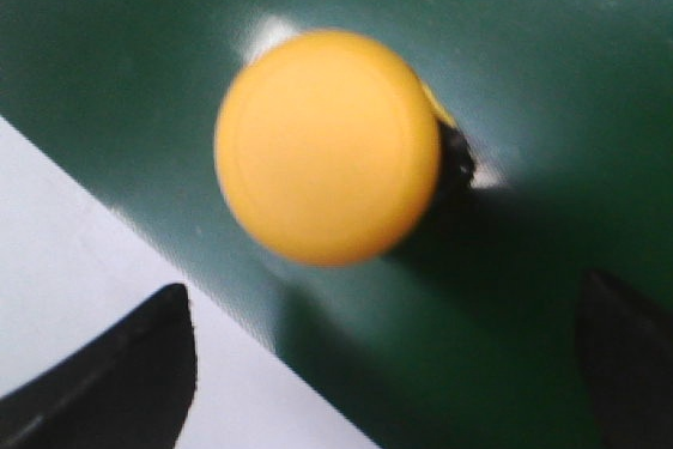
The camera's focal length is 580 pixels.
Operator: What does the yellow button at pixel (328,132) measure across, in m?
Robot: 0.035 m
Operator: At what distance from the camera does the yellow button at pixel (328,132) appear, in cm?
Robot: 8.8 cm
